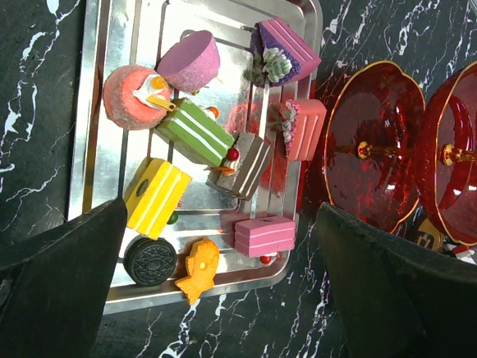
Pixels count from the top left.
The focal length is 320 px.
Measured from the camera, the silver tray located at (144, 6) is 11 inches away.
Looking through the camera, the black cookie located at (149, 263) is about 11 inches away.
